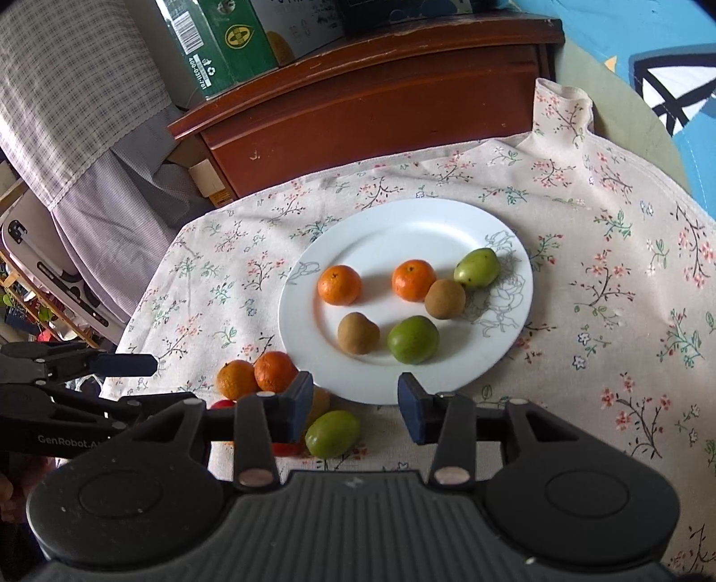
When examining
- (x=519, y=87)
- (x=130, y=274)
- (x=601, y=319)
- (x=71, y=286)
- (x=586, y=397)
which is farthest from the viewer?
(x=71, y=286)

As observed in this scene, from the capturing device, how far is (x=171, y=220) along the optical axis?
1.909ft

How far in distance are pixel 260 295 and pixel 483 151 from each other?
29.9cm

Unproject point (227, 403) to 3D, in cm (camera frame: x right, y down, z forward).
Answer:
(-9.3, 7.7, 22.7)

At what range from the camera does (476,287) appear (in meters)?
0.224

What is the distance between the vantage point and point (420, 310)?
241 mm

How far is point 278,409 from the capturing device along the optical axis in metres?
0.097

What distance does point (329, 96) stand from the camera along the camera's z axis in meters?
0.325

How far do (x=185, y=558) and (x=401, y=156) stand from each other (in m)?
0.414

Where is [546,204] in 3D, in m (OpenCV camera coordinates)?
(0.180, -0.089, 0.262)

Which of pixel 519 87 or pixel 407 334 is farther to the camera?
pixel 519 87

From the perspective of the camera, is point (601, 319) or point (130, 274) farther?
point (130, 274)

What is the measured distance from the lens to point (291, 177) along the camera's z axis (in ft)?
1.379

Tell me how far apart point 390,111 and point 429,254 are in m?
0.189

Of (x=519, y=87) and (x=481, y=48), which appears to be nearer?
(x=481, y=48)

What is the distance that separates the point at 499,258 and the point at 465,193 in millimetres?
97

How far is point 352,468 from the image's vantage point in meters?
0.186

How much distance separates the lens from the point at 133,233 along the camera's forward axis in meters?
0.558

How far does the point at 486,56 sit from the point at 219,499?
1.322 feet

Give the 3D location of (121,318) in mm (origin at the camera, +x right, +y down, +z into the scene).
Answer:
(-623, 49, 742)

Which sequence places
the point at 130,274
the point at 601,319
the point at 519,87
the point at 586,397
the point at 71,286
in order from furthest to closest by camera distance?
1. the point at 71,286
2. the point at 130,274
3. the point at 519,87
4. the point at 601,319
5. the point at 586,397

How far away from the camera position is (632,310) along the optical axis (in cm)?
17.6

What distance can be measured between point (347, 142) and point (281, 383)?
0.969 ft
